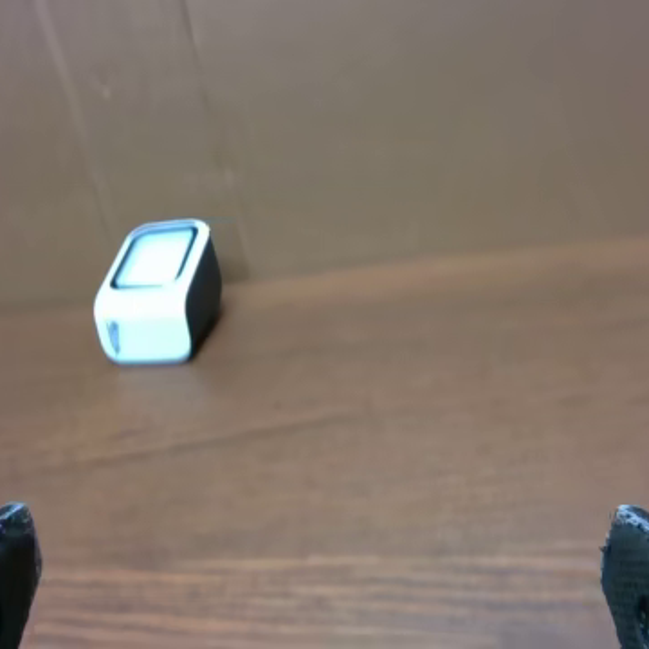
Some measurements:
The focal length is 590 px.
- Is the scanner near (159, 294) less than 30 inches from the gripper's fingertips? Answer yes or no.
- Yes.
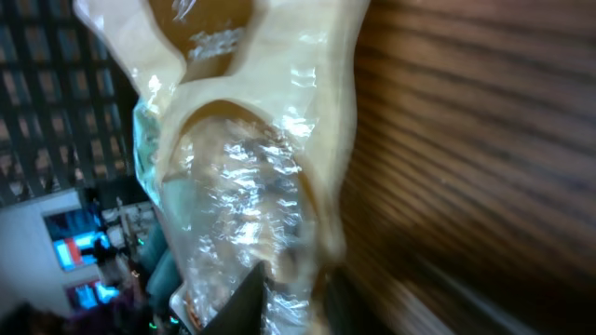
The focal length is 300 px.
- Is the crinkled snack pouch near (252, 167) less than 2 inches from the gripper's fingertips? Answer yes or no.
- Yes.
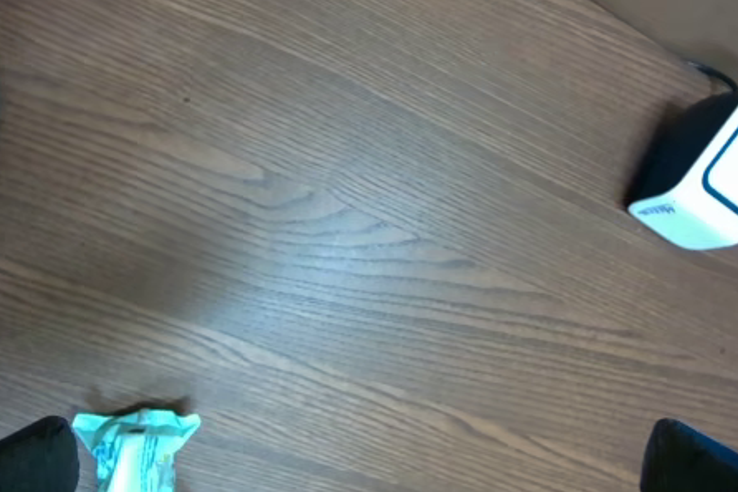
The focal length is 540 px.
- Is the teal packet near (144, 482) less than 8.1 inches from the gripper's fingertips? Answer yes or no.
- No.
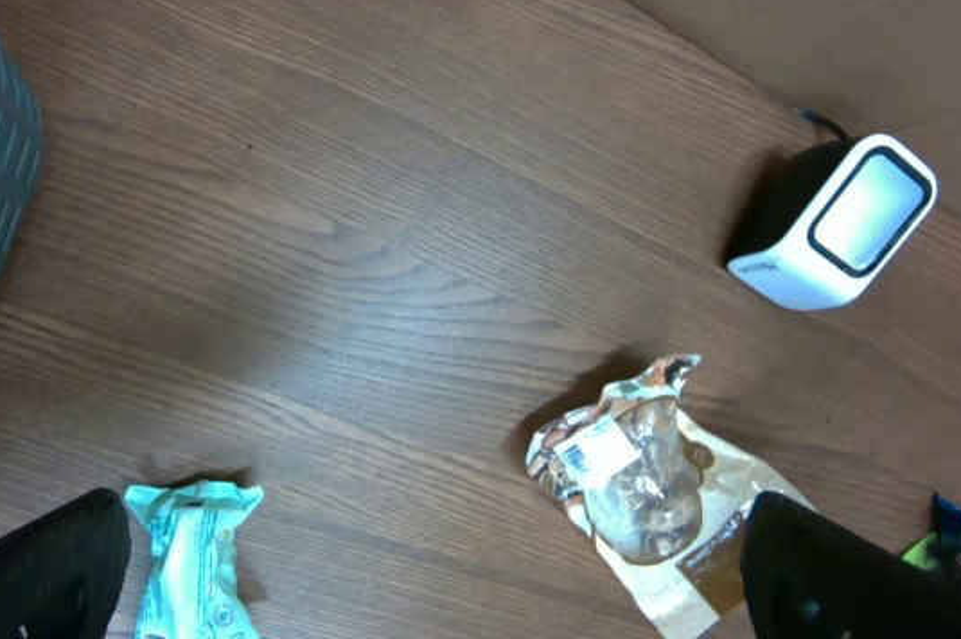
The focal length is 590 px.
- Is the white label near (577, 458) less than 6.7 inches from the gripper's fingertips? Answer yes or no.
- No.
